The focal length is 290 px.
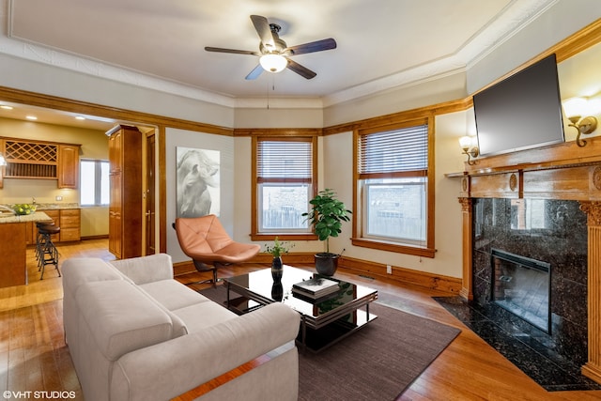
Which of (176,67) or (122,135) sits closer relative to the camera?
(176,67)

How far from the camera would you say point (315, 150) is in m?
5.14

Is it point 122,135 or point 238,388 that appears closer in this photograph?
point 238,388

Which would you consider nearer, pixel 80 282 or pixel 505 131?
pixel 80 282

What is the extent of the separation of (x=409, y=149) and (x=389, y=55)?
1301 mm

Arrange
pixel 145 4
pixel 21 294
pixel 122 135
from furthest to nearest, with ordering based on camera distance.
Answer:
pixel 122 135 → pixel 21 294 → pixel 145 4

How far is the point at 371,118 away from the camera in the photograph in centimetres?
452

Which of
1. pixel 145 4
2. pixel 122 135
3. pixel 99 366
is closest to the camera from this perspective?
pixel 99 366

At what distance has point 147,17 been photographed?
2783mm

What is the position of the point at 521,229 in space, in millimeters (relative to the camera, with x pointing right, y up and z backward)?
(2081, -274, -2742)

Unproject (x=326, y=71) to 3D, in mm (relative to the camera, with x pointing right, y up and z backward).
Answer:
(357, 1778, -4027)

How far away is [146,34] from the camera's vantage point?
308 centimetres

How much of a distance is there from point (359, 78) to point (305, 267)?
3.06 metres

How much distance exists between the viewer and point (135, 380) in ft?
3.39

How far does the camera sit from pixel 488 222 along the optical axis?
3207mm

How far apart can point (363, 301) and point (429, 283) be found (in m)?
1.78

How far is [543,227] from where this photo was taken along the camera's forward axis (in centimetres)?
249

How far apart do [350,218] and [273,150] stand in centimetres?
181

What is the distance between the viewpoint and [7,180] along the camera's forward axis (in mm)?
6473

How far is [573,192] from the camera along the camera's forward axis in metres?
2.16

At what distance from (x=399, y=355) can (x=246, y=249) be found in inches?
97.2

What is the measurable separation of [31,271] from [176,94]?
11.7 ft

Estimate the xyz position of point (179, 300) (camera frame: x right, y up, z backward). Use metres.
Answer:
(-0.95, -0.79, -2.30)
